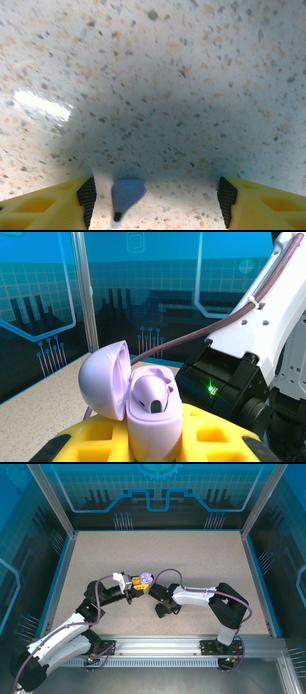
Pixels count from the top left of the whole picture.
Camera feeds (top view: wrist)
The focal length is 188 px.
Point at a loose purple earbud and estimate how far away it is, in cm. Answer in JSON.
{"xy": [127, 192], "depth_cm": 8.6}
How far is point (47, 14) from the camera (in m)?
0.068
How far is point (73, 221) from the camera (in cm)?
7.0
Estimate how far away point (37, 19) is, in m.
0.068
